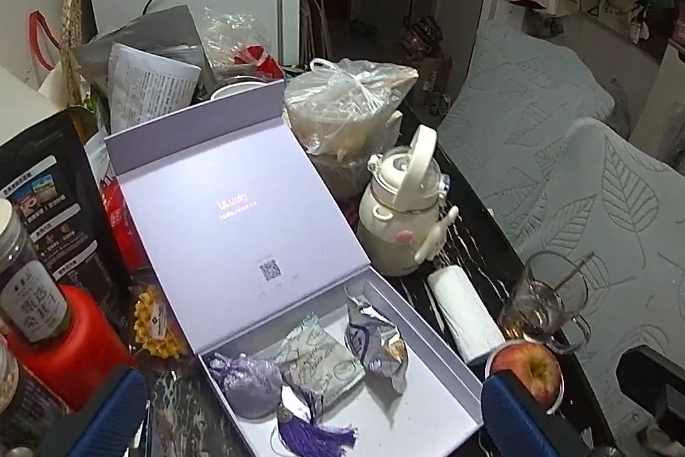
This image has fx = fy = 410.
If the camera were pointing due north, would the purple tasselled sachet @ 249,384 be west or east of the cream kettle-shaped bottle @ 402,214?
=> west
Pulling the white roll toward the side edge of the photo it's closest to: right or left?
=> right
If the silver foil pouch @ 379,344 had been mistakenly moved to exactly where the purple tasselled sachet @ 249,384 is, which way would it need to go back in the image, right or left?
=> right
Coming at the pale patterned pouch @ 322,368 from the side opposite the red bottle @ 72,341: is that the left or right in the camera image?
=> right
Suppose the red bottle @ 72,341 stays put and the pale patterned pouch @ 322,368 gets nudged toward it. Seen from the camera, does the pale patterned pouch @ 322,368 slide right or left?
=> left
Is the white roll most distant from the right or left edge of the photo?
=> left
